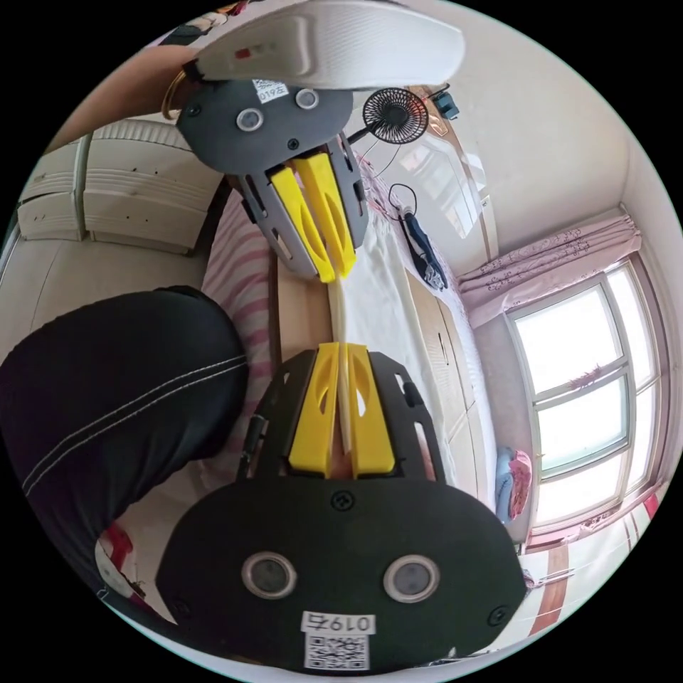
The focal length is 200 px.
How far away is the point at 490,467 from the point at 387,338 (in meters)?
1.97

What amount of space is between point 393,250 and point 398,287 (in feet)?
0.37

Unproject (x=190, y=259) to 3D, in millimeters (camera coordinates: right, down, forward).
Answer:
(-794, -440, 786)

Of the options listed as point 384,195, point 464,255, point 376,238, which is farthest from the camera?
point 464,255

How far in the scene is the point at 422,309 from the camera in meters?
0.76

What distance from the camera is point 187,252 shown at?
76.7 centimetres

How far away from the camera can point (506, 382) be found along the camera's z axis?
7.268 feet

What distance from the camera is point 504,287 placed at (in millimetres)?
2124

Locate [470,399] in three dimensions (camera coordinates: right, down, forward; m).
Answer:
(0.749, 0.322, 1.028)

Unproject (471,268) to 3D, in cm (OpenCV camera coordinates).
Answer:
(177.9, -107.5, 236.3)

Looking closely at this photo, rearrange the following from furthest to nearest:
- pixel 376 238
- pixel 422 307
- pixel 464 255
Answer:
1. pixel 464 255
2. pixel 422 307
3. pixel 376 238

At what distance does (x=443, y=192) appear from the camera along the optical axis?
123.0 centimetres

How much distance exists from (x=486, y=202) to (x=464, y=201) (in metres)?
0.31

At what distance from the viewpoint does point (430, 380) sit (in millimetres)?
485

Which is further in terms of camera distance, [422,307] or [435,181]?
[435,181]

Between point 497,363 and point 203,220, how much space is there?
3333 mm

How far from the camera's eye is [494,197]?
1.30 metres

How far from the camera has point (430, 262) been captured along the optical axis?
3.209 ft

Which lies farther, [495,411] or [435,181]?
[495,411]

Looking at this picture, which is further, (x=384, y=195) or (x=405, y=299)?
(x=384, y=195)

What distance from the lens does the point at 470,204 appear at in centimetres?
136.0

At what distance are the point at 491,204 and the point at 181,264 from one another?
2604mm

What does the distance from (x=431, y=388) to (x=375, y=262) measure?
347mm
